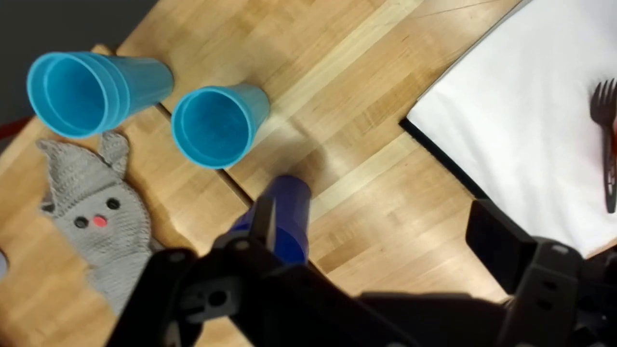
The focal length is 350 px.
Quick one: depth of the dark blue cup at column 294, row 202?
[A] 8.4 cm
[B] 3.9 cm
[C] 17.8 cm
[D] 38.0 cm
D
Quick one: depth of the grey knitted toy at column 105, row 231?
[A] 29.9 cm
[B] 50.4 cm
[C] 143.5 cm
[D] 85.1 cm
B
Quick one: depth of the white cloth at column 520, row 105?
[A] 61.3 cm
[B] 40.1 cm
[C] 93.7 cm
B
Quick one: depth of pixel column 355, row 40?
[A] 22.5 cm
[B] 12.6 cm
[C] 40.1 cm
C
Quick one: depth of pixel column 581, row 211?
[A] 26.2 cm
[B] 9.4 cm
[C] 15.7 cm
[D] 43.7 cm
D
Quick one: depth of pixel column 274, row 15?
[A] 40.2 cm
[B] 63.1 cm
A
